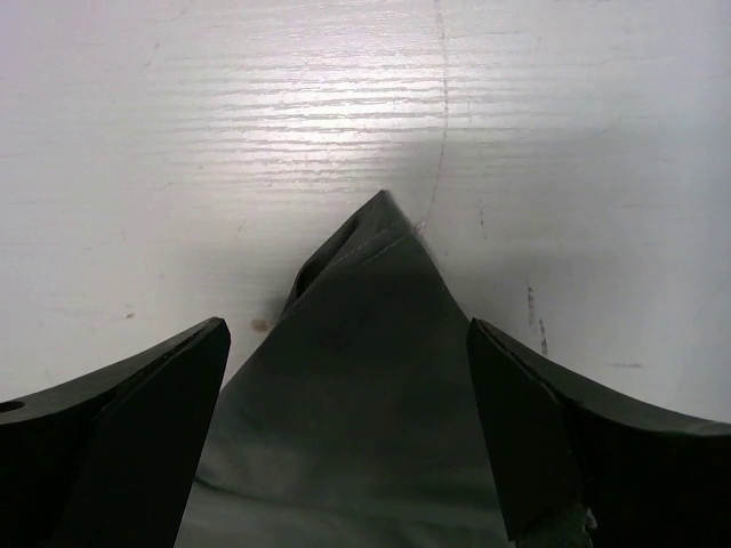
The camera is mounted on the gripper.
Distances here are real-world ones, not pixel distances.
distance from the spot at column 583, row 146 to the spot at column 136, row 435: 15.8 cm
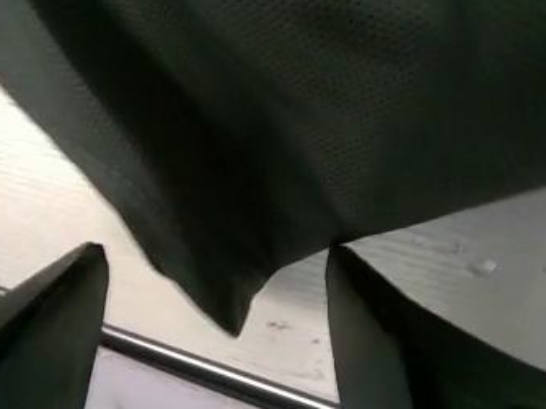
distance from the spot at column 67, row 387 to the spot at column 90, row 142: 4.9 cm
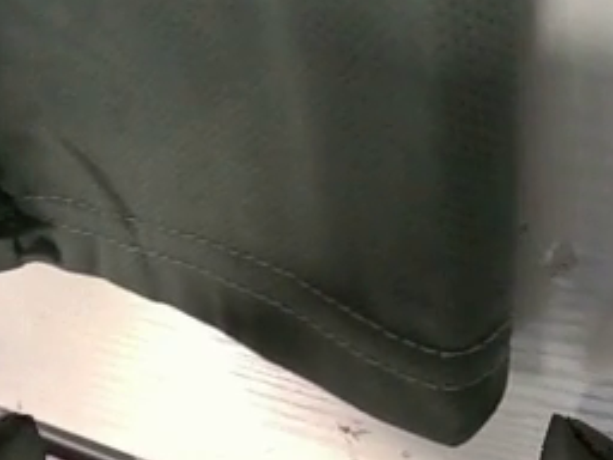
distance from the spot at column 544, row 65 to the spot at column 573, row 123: 0.8 cm
